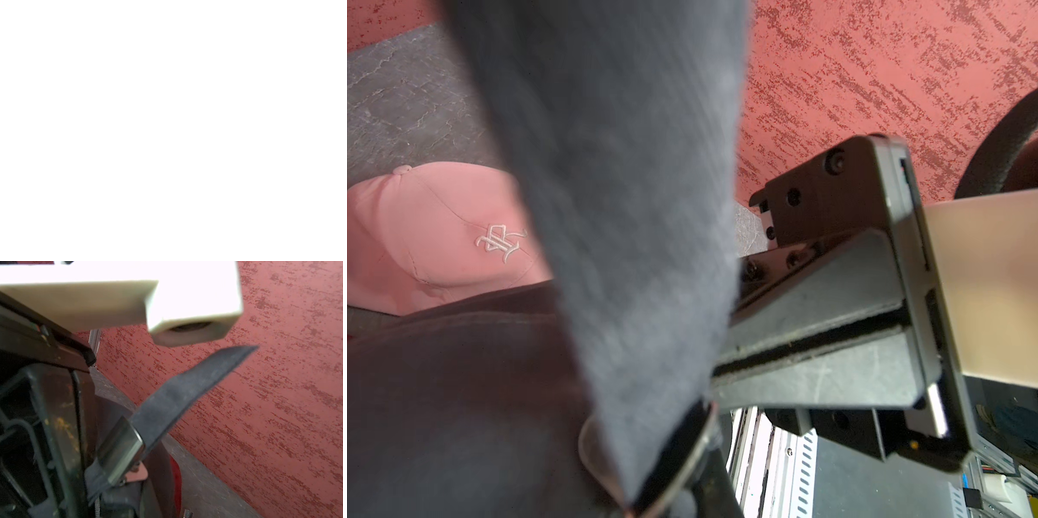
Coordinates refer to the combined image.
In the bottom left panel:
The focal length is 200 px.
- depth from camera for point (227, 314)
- 6.5 cm
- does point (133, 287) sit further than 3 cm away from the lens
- yes
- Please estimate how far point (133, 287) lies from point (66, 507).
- 7.7 cm
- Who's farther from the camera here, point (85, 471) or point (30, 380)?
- point (85, 471)
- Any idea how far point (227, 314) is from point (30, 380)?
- 6.7 cm
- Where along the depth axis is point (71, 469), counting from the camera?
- 7.1 cm
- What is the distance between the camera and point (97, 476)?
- 7.8 cm
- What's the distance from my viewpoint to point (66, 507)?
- 7.0 cm
